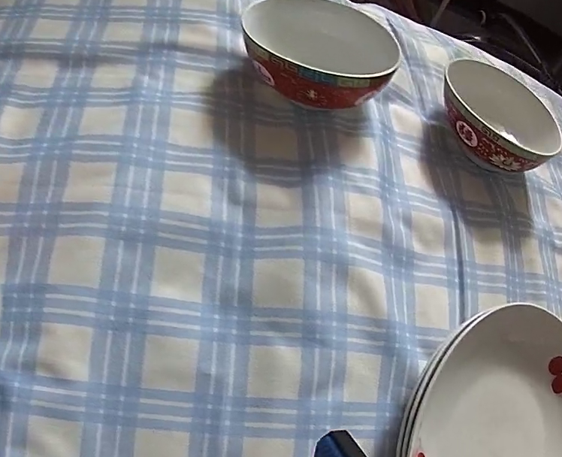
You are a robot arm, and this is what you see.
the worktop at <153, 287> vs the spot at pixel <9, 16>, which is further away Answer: the spot at pixel <9, 16>
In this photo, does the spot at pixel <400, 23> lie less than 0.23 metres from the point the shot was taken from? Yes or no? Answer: no
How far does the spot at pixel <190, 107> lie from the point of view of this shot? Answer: roughly 0.307 metres
